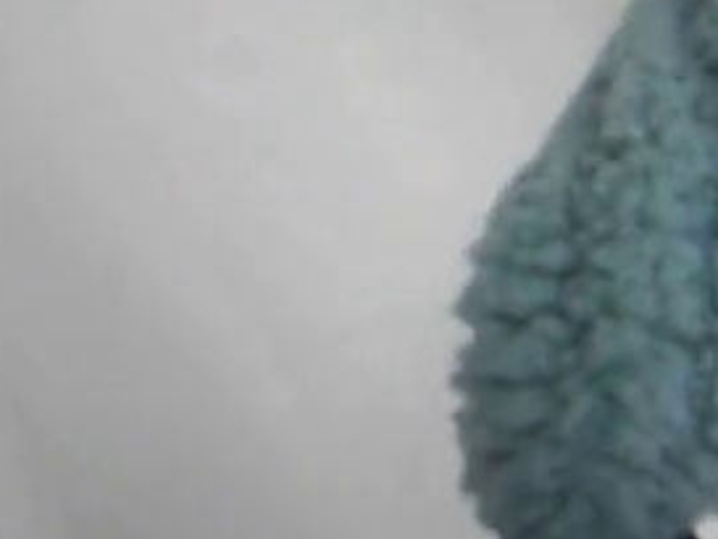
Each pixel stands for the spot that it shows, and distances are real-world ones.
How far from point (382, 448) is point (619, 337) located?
14.5cm

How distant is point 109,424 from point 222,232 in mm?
41

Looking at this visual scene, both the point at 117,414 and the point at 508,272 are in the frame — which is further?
the point at 117,414

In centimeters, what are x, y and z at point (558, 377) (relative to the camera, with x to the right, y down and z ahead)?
(1.7, 0.9, 11.0)

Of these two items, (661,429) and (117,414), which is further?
(117,414)

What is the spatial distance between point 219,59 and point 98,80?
23mm

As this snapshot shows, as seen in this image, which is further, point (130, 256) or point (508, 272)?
point (130, 256)

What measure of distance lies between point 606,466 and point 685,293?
0.02 m

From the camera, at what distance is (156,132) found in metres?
0.26

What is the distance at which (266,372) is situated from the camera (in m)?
0.25

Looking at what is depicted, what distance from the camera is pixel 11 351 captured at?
253 mm

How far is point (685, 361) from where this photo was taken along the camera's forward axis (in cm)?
10.7

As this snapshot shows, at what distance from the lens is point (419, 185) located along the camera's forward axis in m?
0.25

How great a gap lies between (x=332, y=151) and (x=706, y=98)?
0.480 ft

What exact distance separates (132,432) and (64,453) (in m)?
0.01

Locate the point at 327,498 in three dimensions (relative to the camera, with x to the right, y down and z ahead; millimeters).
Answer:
(-6, 44, 249)

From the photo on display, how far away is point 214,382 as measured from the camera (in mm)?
251

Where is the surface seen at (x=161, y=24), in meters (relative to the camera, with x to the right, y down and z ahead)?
(-0.037, -0.046, 0.257)

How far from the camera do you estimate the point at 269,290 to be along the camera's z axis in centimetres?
25.2

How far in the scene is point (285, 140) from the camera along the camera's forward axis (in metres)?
0.25

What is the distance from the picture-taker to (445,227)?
25.1cm
